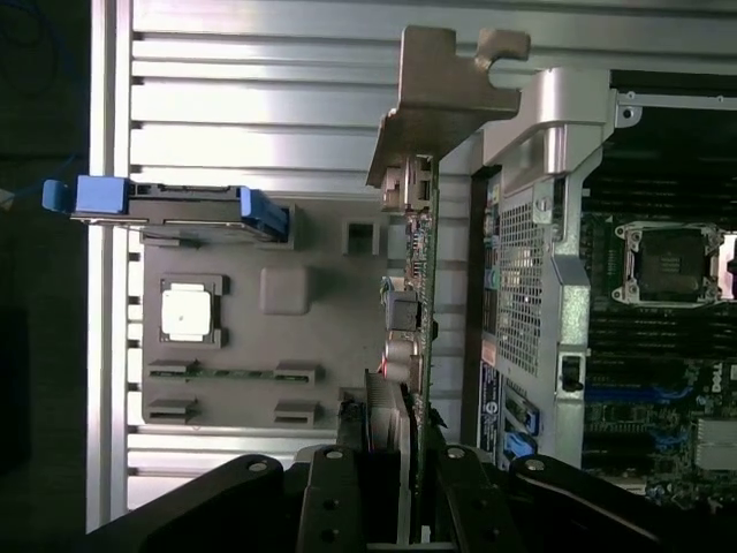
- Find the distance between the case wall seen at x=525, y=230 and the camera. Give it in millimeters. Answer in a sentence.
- From the lens, the case wall seen at x=525, y=230 is about 302 mm away.
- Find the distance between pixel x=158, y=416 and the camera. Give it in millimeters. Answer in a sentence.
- From the lens, pixel x=158, y=416 is about 386 mm away.
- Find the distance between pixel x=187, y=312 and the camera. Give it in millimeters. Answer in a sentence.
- From the lens, pixel x=187, y=312 is about 388 mm away.
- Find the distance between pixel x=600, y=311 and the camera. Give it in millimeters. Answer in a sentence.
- From the lens, pixel x=600, y=311 is about 396 mm away.
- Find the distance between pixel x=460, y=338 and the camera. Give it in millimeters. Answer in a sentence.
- From the lens, pixel x=460, y=338 is about 414 mm away.
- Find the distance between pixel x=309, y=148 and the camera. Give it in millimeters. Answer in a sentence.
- From the lens, pixel x=309, y=148 is about 408 mm away.
